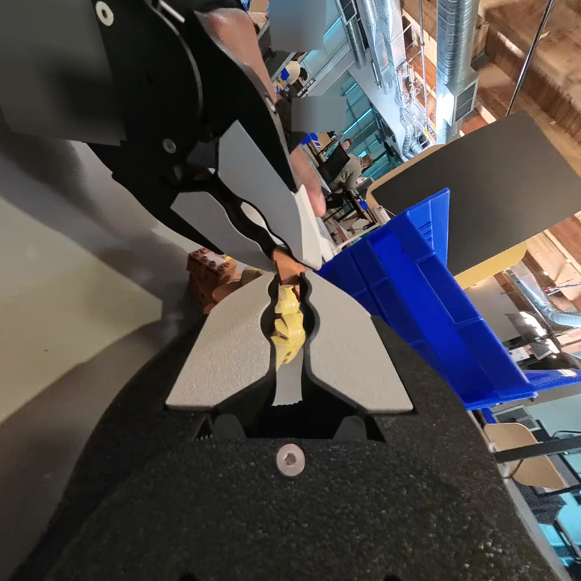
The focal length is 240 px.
<question>Need depth of point 484,29 from the camera. (Unit: cm)</question>
<answer>345</answer>
<question>Give the depth of point 569,17 relative to the camera. (Unit: cm)</question>
<answer>245</answer>
<question>please estimate depth for point 405,324
(Unit: cm)</question>
<answer>25</answer>
<question>So which is further, point 558,84 or point 440,64?</question>
<answer>point 440,64</answer>
<question>What is the distance between the camera and point 243,274 in cm?</question>
<answer>18</answer>
<question>In this photo, does point 266,113 lie less than 6 cm from the point the shot was taken from?</question>
<answer>No.</answer>
